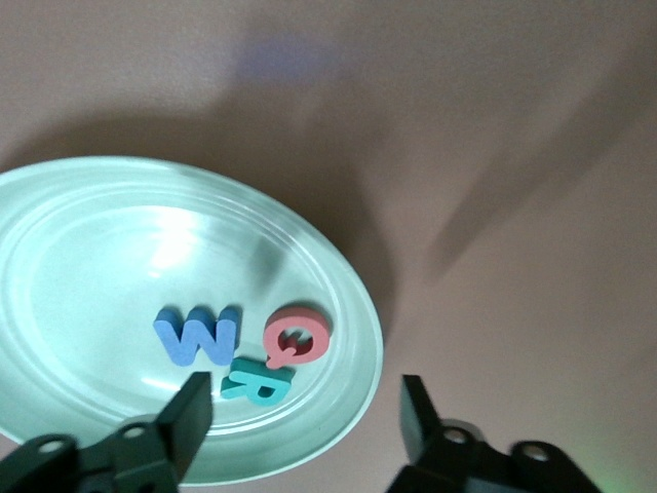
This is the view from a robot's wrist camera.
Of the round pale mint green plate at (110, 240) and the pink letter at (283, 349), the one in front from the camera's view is the round pale mint green plate.
